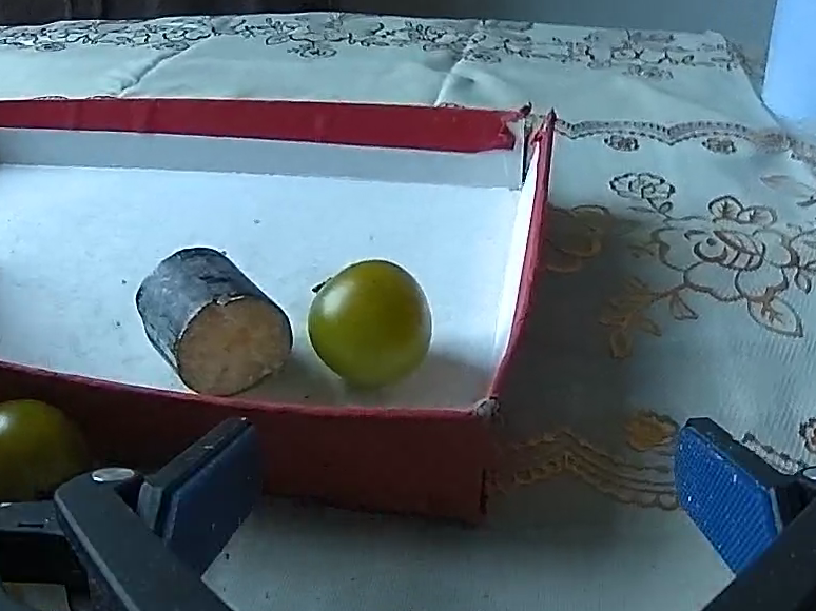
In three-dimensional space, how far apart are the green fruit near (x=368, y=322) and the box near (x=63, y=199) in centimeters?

~19.7 cm

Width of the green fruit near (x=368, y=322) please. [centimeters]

~3.4 cm

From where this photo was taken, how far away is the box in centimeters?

~32.4 cm

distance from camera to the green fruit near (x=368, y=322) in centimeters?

~21.2 cm

